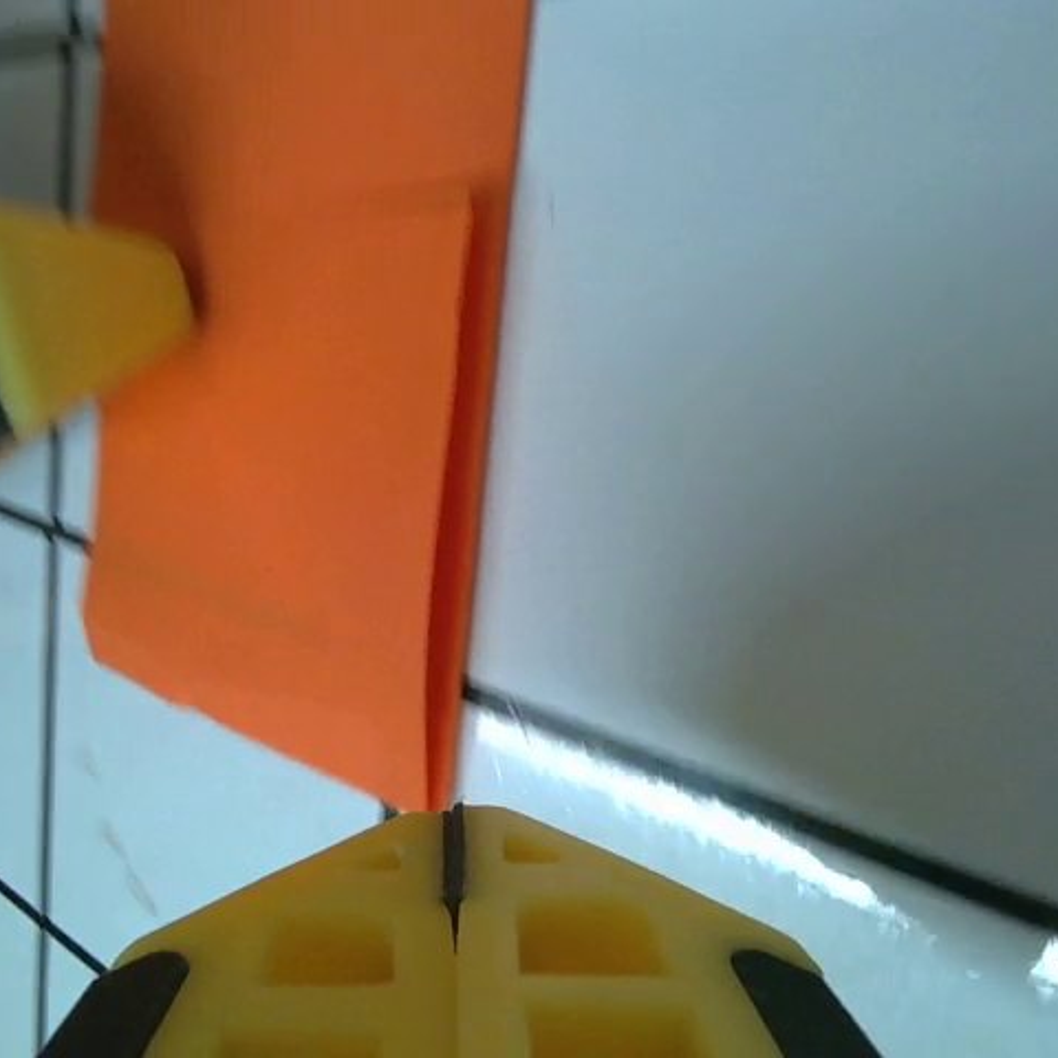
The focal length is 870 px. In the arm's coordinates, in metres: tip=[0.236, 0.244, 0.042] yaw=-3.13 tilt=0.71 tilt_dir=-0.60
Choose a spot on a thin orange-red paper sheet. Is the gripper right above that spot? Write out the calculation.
Thin orange-red paper sheet: at (316, 148)
Spot straight below the gripper: (597, 767)
Offset right in the picture ≈ -0.046 m
Offset up in the picture ≈ 0.094 m
Picture right, in the arm's axes = (cos(yaw), sin(yaw)) = (cos(-3.13), sin(-3.13)) = (-1.000, -0.012)
Picture up, in the arm's axes = (-sin(yaw), cos(yaw)) = (0.012, -1.000)
Move = offset right × picture right + offset up × picture up = -0.046 × (-1.000, -0.012) + 0.094 × (0.012, -1.000) = (0.047, -0.093) m
New position = tip + move = (0.236, 0.244) + (0.047, -0.093) = (0.283, 0.151) m
Distance to move = √(0.047² + (-0.093)²) = 0.104 m
Lined up (within 0.02 m)? 0.104 ≥ 0.02, so no
